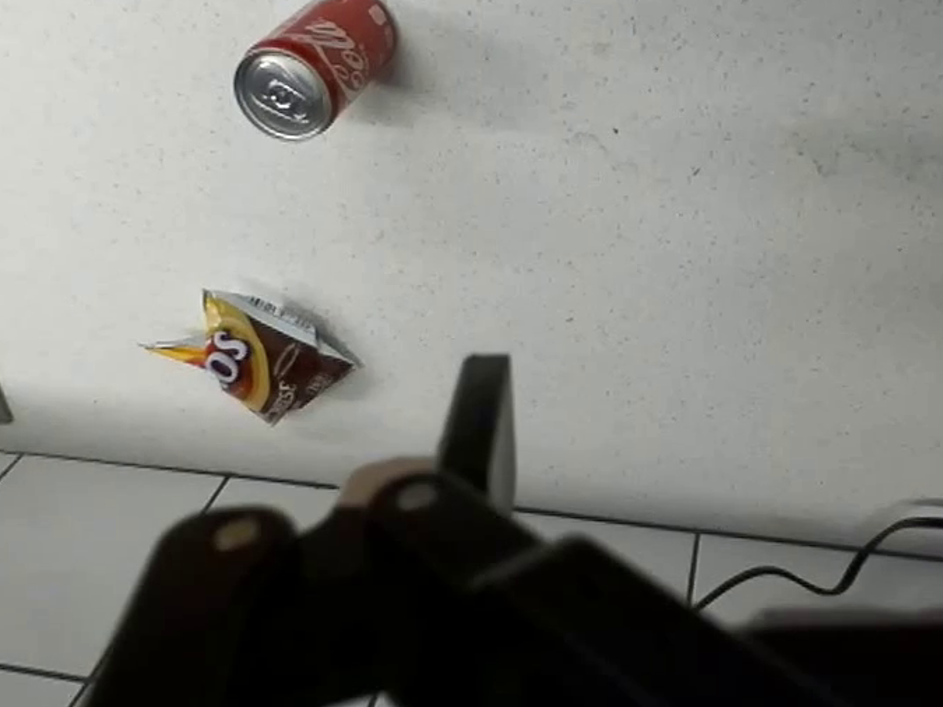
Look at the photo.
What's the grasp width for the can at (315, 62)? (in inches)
2 in
